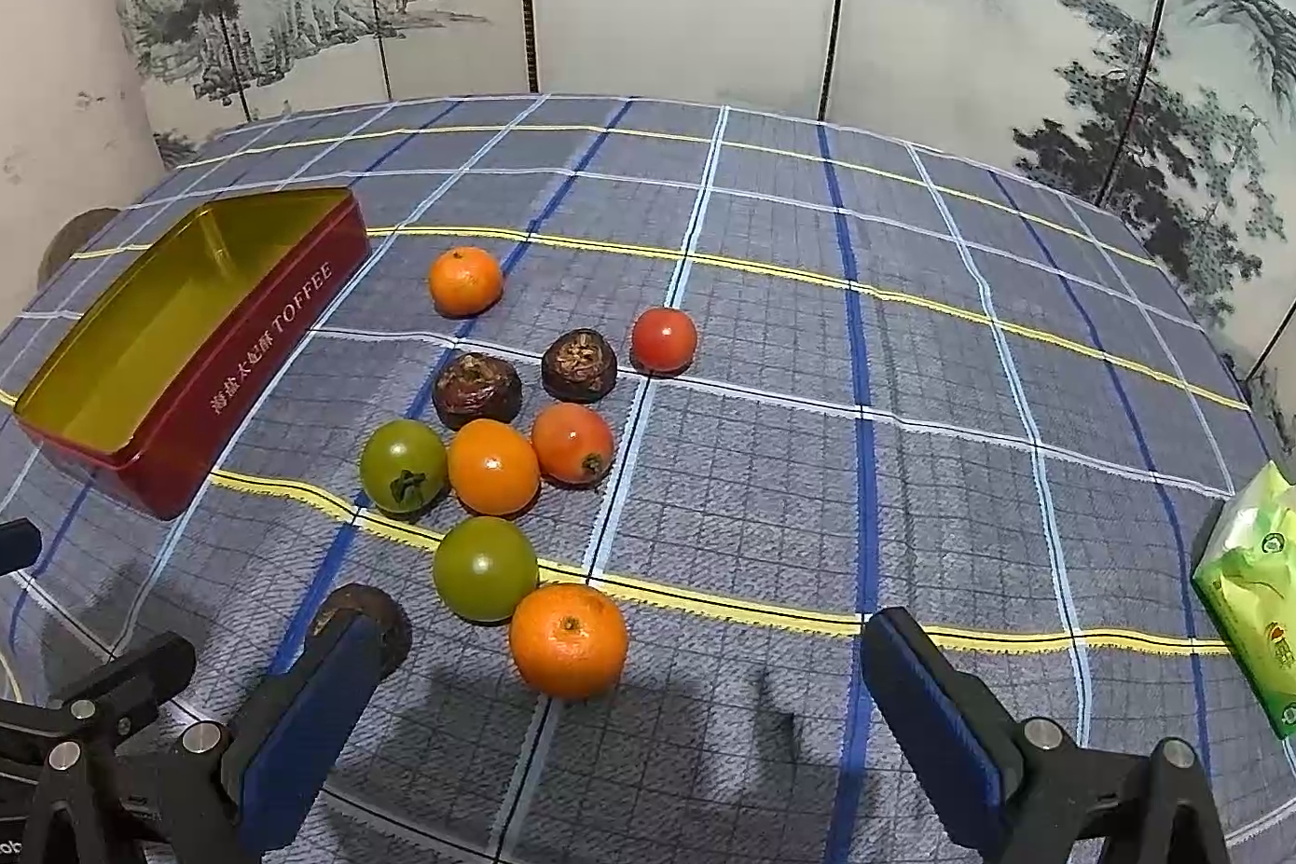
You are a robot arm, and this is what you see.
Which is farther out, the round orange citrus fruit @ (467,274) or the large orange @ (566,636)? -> The round orange citrus fruit
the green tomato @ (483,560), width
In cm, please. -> 3.3 centimetres
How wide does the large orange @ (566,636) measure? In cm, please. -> 3.7 centimetres
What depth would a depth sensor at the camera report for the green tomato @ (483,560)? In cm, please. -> 18.0 centimetres
